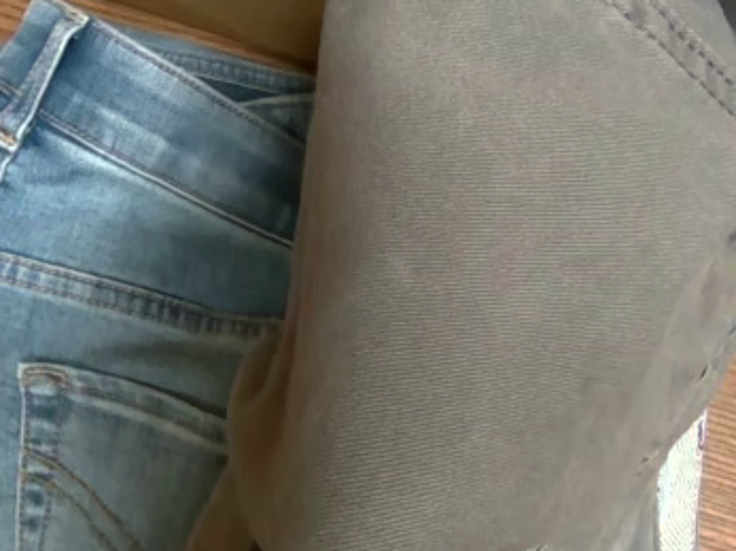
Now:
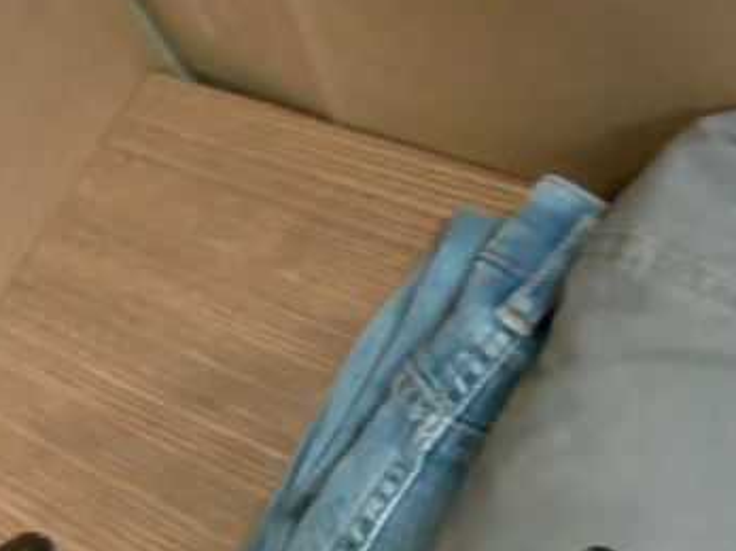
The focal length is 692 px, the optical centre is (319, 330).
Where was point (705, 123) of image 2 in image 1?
out of view
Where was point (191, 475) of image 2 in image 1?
out of view
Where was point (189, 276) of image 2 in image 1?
out of view
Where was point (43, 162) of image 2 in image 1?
out of view
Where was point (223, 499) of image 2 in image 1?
out of view
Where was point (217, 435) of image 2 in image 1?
out of view
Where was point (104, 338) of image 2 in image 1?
out of view
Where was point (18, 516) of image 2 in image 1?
out of view
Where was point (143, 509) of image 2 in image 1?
out of view
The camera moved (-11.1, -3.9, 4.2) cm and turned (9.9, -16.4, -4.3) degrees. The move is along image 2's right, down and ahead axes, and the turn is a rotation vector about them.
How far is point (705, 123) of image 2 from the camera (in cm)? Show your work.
Match in image 1: out of view, so can't triangulate
Estimated depth ≈ 20.9 cm
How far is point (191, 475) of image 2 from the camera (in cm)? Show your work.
Match in image 1: out of view, so can't triangulate
Estimated depth ≈ 30.6 cm
